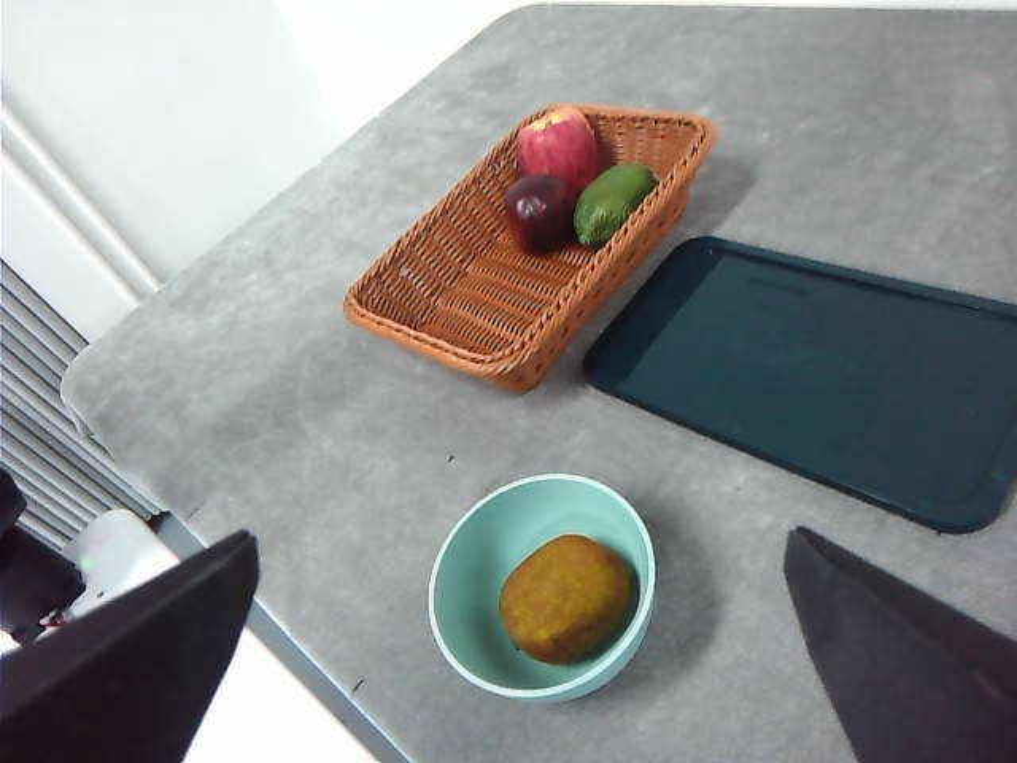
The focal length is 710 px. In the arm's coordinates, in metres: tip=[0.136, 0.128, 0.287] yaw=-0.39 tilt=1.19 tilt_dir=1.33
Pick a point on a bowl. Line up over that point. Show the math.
Bowl: pixel (471, 633)
Going straight down, the gripper lands: below the picture
Offset right in the picture ~ -0.111 m
Offset up in the picture ~ 0.109 m
Picture right, in the arm's axes = (cos(yaw), sin(yaw)) = (cos(-0.39), sin(-0.39)) = (0.925, -0.380)
Picture up, in the arm's axes = (-sin(yaw), cos(yaw)) = (0.380, 0.925)
Move = offset right * picture right + offset up * picture up = -0.111 * (0.925, -0.380) + 0.109 * (0.380, 0.925) = (-0.061, 0.143) m
Goal = tip + move = (0.136, 0.128) + (-0.061, 0.143) = (0.075, 0.271) m
Distance to move = sqrt((-0.061)**2 + 0.143**2) = 0.155 m
Lined up before the move (within 0.02 m)? 0.155 >= 0.02, so no
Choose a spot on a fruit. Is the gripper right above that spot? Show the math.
Fruit: pixel (569, 598)
Going straight down, the gripper lands: below the picture
Offset right in the picture ~ -0.053 m
Offset up in the picture ~ 0.114 m
Picture right, in the arm's axes = (cos(yaw), sin(yaw)) = (cos(-0.39), sin(-0.39)) = (0.925, -0.380)
Picture up, in the arm's axes = (-sin(yaw), cos(yaw)) = (0.380, 0.925)
Move = offset right * picture right + offset up * picture up = -0.053 * (0.925, -0.380) + 0.114 * (0.380, 0.925) = (-0.006, 0.126) m
Goal = tip + move = (0.136, 0.128) + (-0.006, 0.126) = (0.130, 0.254) m
Distance to move = sqrt((-0.006)**2 + 0.126**2) = 0.126 m
Lined up (within 0.02 m)? 0.126 >= 0.02, so no
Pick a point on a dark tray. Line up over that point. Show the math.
Dark tray: pixel (825, 372)
Going straight down, the gripper lands: below the picture
Offset right in the picture ~ 0.110 m
Offset up in the picture ~ 0.258 m
Picture right, in the arm's axes = (cos(yaw), sin(yaw)) = (cos(-0.39), sin(-0.39)) = (0.925, -0.380)
Picture up, in the arm's axes = (-sin(yaw), cos(yaw)) = (0.380, 0.925)
Move = offset right * picture right + offset up * picture up = 0.110 * (0.925, -0.380) + 0.258 * (0.380, 0.925) = (0.200, 0.197) m
Goal = tip + move = (0.136, 0.128) + (0.200, 0.197) = (0.336, 0.325) m
Distance to move = sqrt(0.200**2 + 0.197**2) = 0.281 m
Lined up before the move (within 0.02 m)? 0.281 >= 0.02, so no
